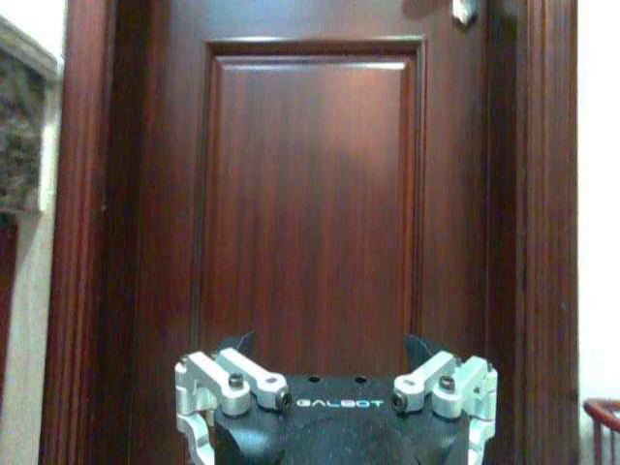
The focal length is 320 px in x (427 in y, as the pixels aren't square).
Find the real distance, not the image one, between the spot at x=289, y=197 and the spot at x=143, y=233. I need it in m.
Just about 0.295m.

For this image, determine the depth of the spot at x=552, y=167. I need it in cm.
Its depth is about 46.0cm.

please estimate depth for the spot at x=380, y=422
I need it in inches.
Looks like 4.6in.

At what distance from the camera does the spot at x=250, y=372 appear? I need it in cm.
Around 13.9cm.

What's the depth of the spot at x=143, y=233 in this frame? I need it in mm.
Around 621mm.

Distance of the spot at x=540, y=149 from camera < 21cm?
Nope.

